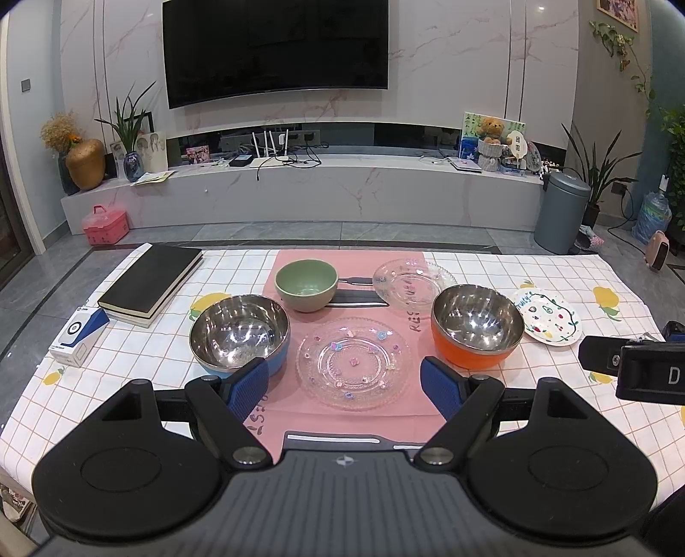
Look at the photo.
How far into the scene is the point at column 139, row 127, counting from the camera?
The camera is 150.8 centimetres from the point at column 139, row 127.
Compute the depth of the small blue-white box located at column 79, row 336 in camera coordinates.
Approximately 39.3 centimetres.
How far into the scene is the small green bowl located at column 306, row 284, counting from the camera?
About 52.3 centimetres from the camera.
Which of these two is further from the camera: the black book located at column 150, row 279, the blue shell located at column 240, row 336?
The farther one is the black book.
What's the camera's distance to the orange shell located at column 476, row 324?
Somewhere near 41.7 centimetres.
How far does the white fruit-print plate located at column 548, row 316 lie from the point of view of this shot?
It's 47.1 centimetres away.
